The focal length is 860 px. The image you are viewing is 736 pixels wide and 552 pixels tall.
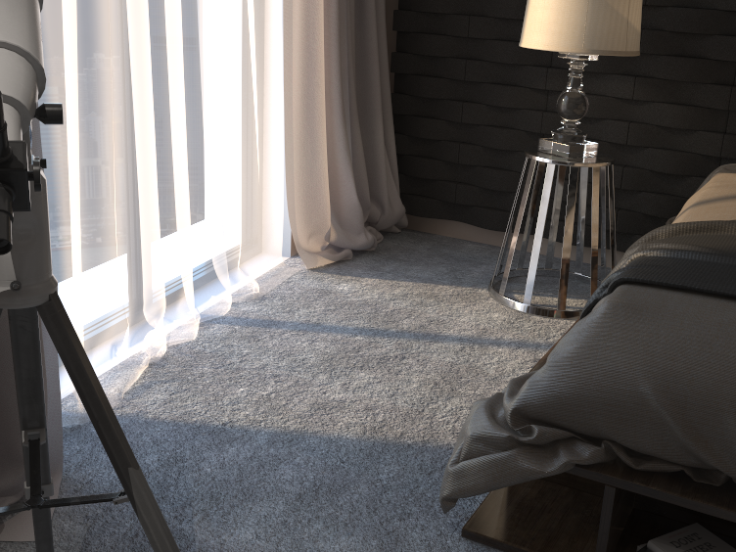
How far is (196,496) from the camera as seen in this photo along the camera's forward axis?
6.89 feet

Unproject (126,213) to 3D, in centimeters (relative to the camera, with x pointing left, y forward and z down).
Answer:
(72, 262, -19)

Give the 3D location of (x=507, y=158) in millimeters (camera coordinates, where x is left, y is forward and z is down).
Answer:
(-666, 4059, -562)

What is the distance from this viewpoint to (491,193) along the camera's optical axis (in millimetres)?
4152

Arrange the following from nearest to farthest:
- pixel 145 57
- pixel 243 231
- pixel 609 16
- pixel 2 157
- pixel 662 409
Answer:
pixel 2 157 < pixel 662 409 < pixel 145 57 < pixel 609 16 < pixel 243 231

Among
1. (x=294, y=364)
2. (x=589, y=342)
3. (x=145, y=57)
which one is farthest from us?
(x=294, y=364)

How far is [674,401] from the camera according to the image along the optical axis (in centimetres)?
170

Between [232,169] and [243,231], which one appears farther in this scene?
[243,231]

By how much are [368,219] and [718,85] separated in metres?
1.70

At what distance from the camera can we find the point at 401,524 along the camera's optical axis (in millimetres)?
2020

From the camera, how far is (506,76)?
396 cm

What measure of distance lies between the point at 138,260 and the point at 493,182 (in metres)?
1.96

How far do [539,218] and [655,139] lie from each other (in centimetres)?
79

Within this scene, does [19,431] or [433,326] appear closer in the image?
[19,431]

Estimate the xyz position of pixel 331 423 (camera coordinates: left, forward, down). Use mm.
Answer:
(103, 2467, 418)

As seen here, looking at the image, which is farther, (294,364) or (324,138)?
(324,138)

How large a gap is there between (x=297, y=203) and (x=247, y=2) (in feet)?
3.05

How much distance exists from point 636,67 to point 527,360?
154 centimetres

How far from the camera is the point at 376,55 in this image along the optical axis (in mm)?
3927

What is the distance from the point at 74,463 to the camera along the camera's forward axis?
7.29 ft

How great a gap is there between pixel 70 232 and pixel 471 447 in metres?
1.21

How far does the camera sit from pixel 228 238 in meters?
3.24

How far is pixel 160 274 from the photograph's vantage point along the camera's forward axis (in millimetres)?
2722
